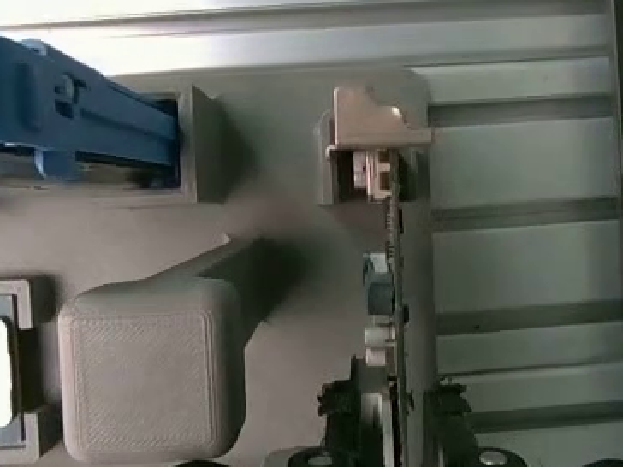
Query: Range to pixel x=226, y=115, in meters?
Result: Approximately 0.250 m
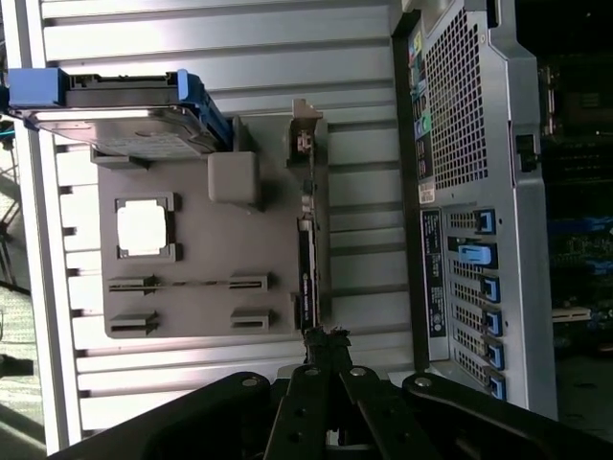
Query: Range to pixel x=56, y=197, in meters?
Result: Approximately 0.362 m
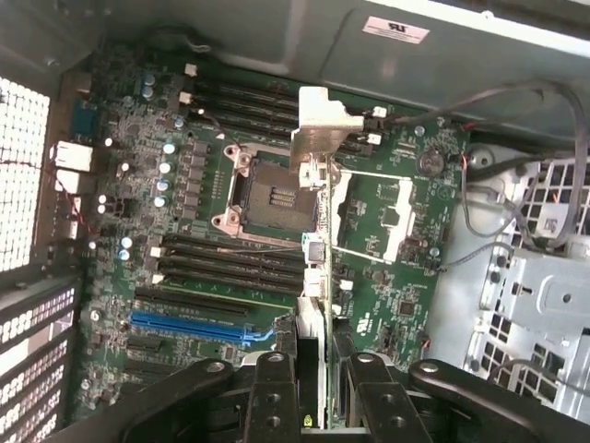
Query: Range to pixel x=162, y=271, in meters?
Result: Approximately 0.278 m
